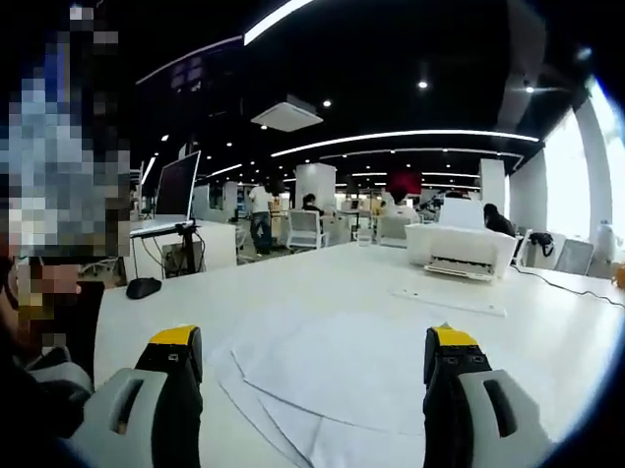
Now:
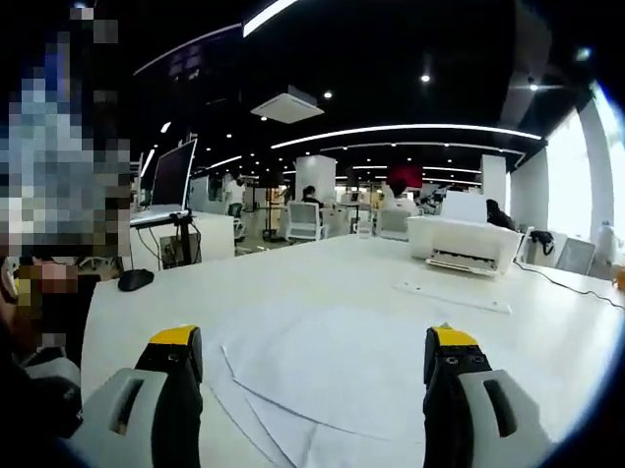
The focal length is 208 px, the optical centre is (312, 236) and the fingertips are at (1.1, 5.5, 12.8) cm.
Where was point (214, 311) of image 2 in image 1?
[220, 318]
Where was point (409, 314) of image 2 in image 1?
[408, 319]
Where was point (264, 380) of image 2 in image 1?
[272, 380]
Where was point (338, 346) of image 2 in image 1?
[339, 350]
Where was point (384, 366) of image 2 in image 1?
[382, 368]
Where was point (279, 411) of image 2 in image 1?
[287, 408]
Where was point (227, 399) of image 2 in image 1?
[239, 398]
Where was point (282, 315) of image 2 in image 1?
[286, 321]
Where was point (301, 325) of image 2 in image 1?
[304, 331]
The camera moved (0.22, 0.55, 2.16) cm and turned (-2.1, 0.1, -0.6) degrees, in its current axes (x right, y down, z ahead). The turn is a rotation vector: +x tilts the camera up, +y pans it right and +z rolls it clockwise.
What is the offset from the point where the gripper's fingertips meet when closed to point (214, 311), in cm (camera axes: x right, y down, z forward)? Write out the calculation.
In image 1: (220, 318)
Lens distortion: too large to triangulate
Depth ≈ 29.5 cm
Right of the camera ≈ -16.1 cm
Down from the camera ≈ 12.1 cm
Offset = (right, down, depth) − fingertips = (-16.1, 12.1, 29.5) − (1.1, 5.5, 12.8) = (-17.2, 6.6, 16.7) cm
Between the fingers? no
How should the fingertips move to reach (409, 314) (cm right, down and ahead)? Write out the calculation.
In image 1: (408, 319)
Lens distortion: too large to triangulate
Depth ≈ 30.8 cm
Right of the camera ≈ 16.5 cm
Down from the camera ≈ 13.1 cm
Offset = (right, down, depth) − fingertips = (16.5, 13.1, 30.8) − (1.1, 5.5, 12.8) = (15.4, 7.6, 18.0) cm
Between the fingers? no
